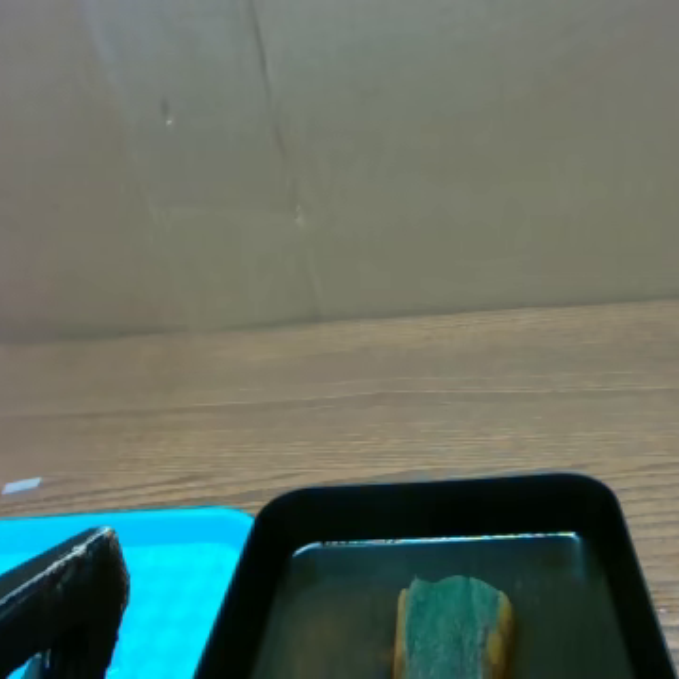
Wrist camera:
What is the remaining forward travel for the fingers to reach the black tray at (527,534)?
19.2 centimetres in the pointing direction.

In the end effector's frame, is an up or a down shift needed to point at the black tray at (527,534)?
It's down in the gripper's frame.

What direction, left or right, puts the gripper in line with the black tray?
Right, no doubt.

